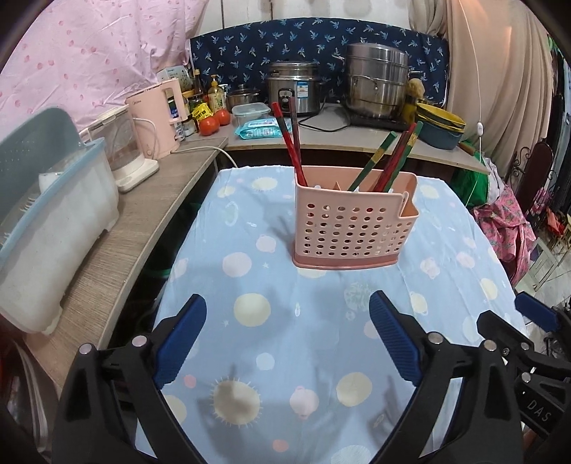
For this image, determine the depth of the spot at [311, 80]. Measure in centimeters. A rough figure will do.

About 77 cm

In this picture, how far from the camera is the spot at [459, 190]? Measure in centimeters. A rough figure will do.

About 81 cm

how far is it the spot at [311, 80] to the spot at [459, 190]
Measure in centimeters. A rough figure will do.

About 86 cm

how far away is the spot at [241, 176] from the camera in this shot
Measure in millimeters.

About 549 mm

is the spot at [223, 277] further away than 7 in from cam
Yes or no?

Yes

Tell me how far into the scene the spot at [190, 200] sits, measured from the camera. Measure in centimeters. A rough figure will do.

About 53 cm

